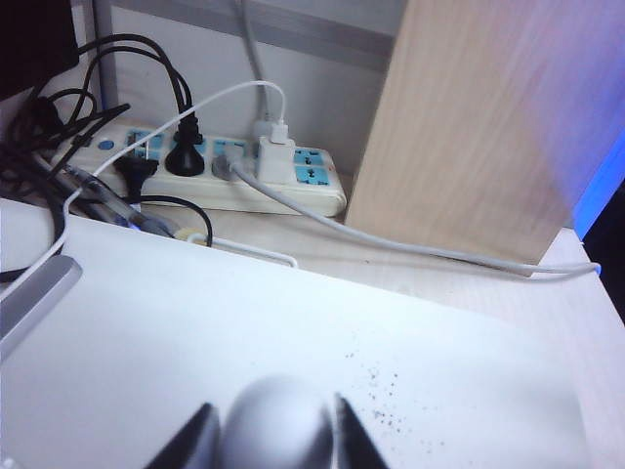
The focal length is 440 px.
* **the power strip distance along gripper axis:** 352 millimeters
